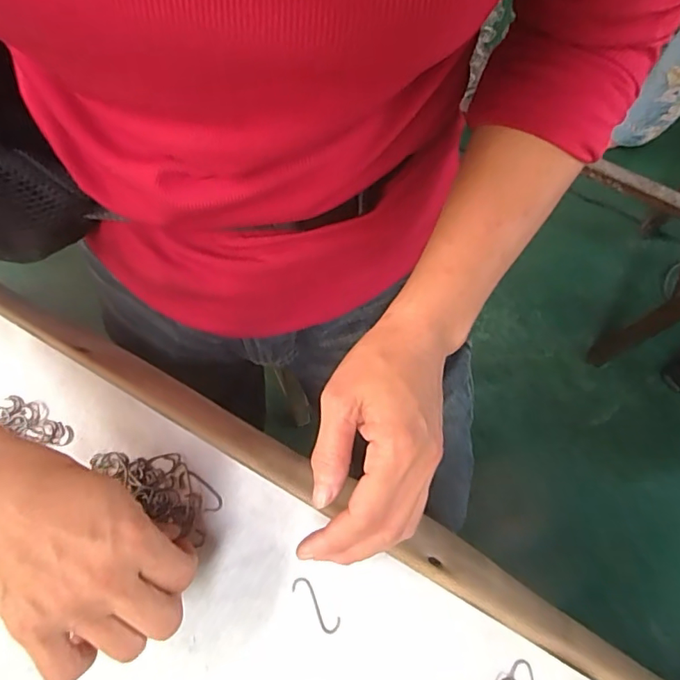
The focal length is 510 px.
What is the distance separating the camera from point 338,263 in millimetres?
349

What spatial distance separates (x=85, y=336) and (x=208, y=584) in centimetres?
19.4

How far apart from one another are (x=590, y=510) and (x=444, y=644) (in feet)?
3.086

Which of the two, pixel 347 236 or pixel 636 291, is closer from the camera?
pixel 347 236

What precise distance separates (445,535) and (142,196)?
0.275 m

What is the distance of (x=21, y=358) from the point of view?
1.139ft

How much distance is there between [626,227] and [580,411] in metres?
0.503

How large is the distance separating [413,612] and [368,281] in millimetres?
219

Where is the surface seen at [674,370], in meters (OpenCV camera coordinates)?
(0.754, 0.068, 1.157)

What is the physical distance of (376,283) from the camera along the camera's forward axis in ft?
1.281

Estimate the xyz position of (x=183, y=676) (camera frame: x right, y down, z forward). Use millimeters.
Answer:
(-88, 188, 288)

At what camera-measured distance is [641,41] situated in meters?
0.255

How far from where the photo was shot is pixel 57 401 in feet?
1.103

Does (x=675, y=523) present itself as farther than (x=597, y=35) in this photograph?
Yes

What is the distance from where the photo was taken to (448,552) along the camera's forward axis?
32.4 cm

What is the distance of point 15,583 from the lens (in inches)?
8.86

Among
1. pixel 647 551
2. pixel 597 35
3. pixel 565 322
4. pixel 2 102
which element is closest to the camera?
pixel 597 35

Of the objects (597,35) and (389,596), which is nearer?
(597,35)

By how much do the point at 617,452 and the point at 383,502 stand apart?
1.099 m

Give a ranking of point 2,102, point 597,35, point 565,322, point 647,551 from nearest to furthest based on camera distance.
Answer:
point 597,35, point 2,102, point 647,551, point 565,322

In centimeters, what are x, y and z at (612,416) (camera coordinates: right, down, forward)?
(62.1, 17.5, 117.2)

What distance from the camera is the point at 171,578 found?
0.259 metres

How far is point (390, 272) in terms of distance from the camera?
1.267 feet
